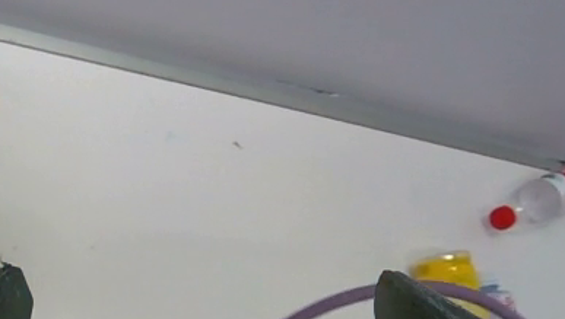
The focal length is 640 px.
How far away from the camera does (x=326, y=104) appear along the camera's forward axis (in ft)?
2.870

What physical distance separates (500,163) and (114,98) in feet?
1.932

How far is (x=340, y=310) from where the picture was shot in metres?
0.730

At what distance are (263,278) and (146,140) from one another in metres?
0.205

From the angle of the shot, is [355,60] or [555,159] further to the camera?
[555,159]

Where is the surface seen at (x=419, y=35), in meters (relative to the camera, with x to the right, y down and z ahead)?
(0.163, -0.148, 0.799)

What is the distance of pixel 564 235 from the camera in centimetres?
98.6

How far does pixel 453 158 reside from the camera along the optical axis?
944 mm

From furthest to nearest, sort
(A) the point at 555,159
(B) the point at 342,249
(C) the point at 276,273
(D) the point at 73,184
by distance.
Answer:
(A) the point at 555,159, (B) the point at 342,249, (C) the point at 276,273, (D) the point at 73,184

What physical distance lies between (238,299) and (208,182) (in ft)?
0.459

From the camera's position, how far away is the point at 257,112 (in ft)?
2.657

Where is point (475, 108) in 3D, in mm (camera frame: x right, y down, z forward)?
(272, -71, 945)

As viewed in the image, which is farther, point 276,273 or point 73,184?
point 276,273

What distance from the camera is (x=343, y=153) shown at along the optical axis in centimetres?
84.7

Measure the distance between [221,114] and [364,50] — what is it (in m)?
0.196

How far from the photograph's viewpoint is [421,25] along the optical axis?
2.564 feet

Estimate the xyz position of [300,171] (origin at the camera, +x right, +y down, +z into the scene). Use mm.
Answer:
(20, 15, 797)

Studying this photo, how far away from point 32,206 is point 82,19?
9.27 inches

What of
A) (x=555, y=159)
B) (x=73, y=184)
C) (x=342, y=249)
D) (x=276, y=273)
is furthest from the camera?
(x=555, y=159)

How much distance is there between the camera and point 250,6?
73.2cm

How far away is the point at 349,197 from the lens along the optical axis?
81.7cm

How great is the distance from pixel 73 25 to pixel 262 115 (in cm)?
25.2
